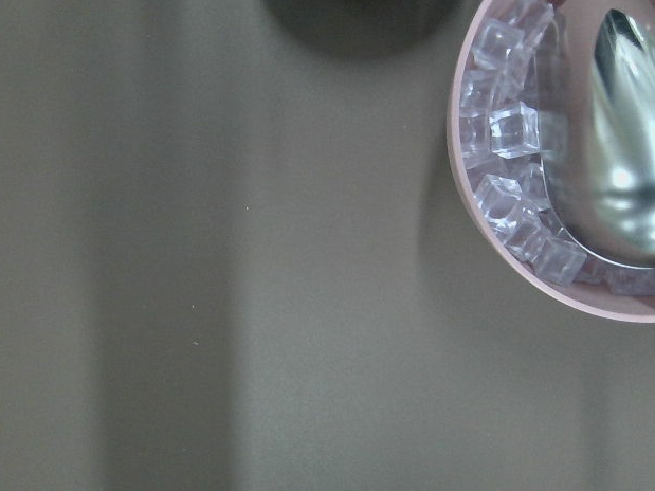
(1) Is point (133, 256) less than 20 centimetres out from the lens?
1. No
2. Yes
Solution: 1
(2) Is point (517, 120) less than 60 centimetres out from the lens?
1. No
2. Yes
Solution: 2
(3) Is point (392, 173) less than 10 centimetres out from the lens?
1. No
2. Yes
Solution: 1
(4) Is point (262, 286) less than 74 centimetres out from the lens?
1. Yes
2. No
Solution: 1
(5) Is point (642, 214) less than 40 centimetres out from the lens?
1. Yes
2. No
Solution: 1
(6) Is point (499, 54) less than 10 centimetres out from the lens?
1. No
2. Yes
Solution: 1
